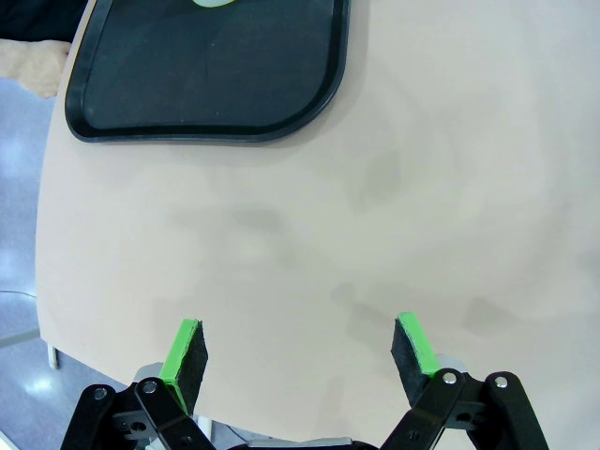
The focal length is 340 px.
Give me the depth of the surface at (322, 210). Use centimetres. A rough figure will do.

22 cm.

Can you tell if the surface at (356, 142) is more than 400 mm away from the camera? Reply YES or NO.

NO.

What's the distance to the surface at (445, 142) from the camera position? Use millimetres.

200 mm.

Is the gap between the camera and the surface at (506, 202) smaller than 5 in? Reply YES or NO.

NO.

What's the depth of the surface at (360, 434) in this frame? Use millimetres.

215 mm.

